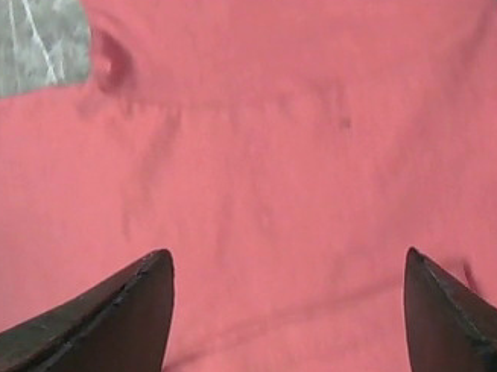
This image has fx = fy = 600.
Measured along the approach axis, the fingertips are short of the shirt at x=266, y=135 by 13.7 cm.
To reach the shirt at x=266, y=135, the hand has to go left.
